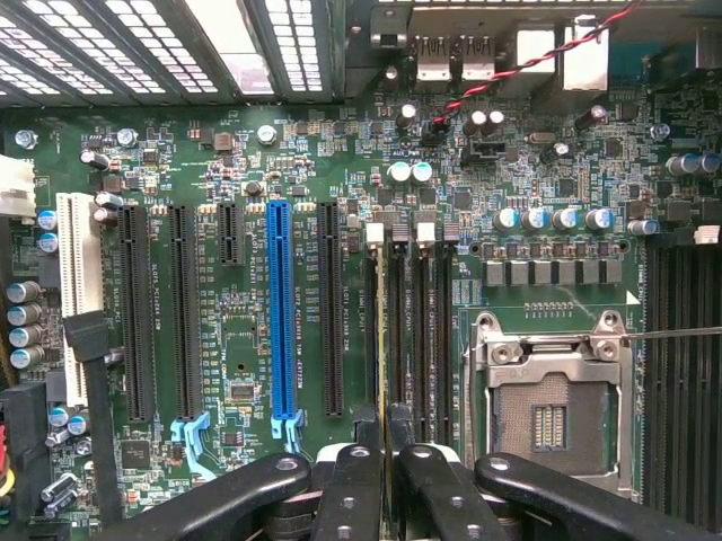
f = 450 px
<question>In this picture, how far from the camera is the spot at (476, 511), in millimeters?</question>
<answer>79mm.</answer>
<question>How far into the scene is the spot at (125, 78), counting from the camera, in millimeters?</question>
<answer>158mm.</answer>
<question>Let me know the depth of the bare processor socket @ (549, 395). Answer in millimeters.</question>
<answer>194mm.</answer>
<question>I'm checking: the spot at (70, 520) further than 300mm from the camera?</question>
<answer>No.</answer>
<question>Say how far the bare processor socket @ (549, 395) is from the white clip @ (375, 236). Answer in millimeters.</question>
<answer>105mm.</answer>
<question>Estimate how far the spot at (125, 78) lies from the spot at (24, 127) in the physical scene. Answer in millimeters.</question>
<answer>63mm.</answer>
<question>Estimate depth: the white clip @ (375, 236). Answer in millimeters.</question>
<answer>172mm.</answer>
